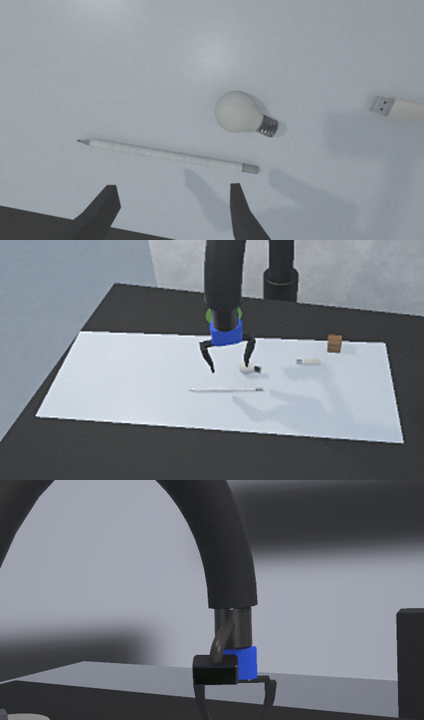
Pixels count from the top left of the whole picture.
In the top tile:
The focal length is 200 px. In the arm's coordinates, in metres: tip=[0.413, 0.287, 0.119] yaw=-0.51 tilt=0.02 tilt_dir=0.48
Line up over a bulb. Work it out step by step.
Bulb: at (243, 115)
Going straight down, the gripper lands at: (185, 145)
Error right in the picture ≈ 0.041 m
Error up in the picture ≈ 0.035 m
Picture right, in the arm's axes = (cos(yaw), sin(yaw)) = (cos(-0.51), sin(-0.51)) = (0.873, -0.488)
Picture up, in the arm's axes = (-sin(yaw), cos(yaw)) = (0.488, 0.873)
Move = error right * picture right + error up * picture up = 0.041 * (0.873, -0.488) + 0.035 * (0.488, 0.873) = (0.053, 0.011) m
Goal = tip + move = (0.413, 0.287) + (0.053, 0.011) = (0.466, 0.298) m
Length of the move = sqrt(0.053^2 + 0.011^2) = 0.054 m
Lined up already (within 0.02 m)? 0.054 >= 0.02, so no
